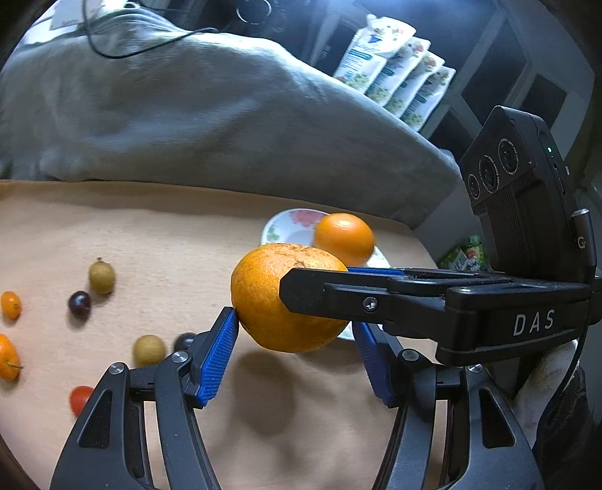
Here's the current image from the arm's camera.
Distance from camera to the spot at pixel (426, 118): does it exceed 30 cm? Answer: yes
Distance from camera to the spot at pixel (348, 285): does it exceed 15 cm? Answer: no
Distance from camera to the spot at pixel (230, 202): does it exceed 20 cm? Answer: yes
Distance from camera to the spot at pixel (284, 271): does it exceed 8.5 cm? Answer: yes
